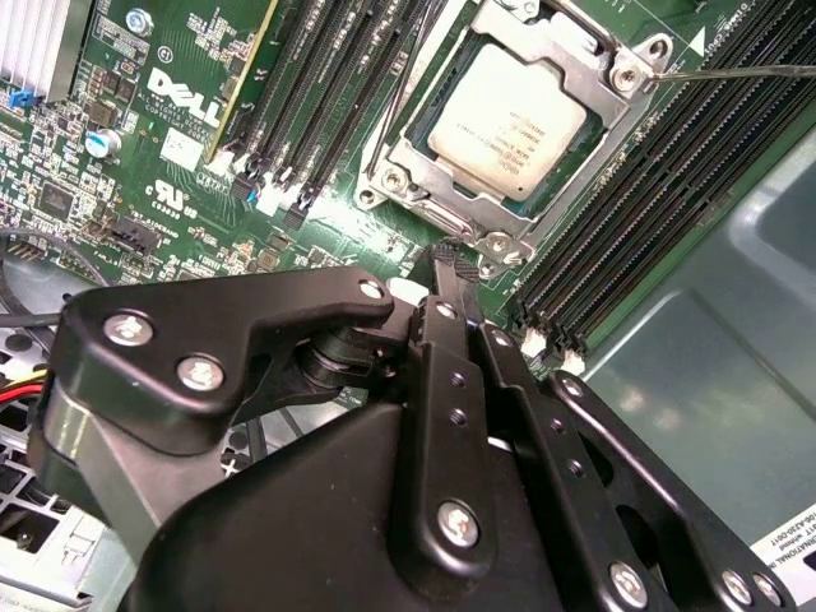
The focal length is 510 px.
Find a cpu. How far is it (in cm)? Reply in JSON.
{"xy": [509, 121], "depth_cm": 16.8}
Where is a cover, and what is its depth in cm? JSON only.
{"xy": [580, 52], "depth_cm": 15.8}
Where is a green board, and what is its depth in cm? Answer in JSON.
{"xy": [167, 179], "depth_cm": 19.0}
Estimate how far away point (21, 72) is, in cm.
16.4
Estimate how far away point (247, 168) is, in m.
0.17
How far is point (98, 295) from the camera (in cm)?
7.4
